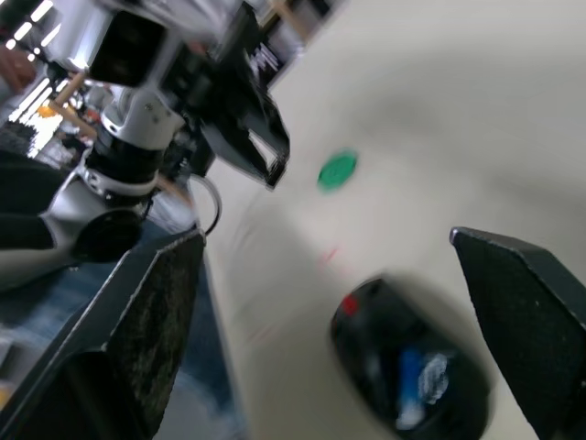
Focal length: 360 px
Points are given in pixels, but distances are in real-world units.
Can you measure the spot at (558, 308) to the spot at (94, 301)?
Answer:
7.9 cm
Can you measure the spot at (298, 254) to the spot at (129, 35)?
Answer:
21.9 cm
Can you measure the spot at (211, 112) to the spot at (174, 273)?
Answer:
16.4 cm
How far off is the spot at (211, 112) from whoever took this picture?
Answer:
22.2 cm
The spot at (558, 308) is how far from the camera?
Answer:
6.0 cm
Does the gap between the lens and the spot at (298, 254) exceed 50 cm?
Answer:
no
